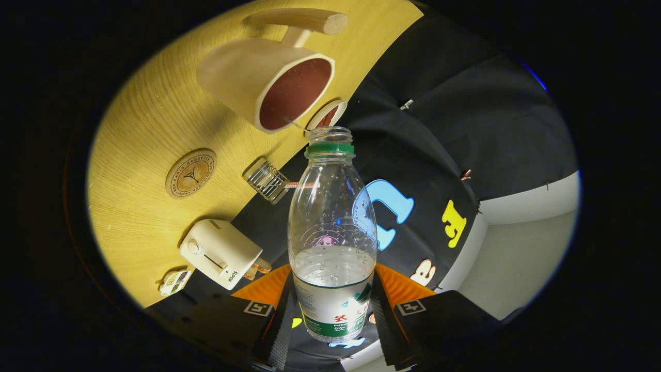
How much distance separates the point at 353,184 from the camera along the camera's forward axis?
0.097 m

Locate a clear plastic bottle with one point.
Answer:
(332,227)

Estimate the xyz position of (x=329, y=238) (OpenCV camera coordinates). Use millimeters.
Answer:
(-3, 29, 89)

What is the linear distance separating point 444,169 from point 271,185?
1.134 meters

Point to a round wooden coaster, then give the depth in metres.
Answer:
(191, 173), 0.181 metres

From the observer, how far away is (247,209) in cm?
60.1

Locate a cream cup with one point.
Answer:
(268, 83)

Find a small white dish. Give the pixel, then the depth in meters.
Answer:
(327, 114), 0.506 meters

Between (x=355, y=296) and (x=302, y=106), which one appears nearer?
(x=355, y=296)

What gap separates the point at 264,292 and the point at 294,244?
4.4 centimetres

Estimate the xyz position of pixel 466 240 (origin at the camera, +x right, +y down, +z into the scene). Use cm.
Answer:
(112.4, 46.8, 106.3)

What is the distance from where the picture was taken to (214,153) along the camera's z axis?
21.2 centimetres

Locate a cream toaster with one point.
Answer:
[220, 252]

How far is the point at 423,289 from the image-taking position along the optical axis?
0.079 metres

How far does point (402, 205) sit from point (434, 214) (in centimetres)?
29.3

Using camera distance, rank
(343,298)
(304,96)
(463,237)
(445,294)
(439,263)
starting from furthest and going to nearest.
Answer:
(463,237)
(439,263)
(304,96)
(343,298)
(445,294)

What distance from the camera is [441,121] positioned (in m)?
0.822

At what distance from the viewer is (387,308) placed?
67 millimetres

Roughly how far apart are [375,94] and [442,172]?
746 mm

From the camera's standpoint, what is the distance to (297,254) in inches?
3.71

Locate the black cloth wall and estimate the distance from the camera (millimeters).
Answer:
(455,129), 810 millimeters

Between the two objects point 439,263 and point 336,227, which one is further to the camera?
point 439,263

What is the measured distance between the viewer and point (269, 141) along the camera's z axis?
0.369 meters
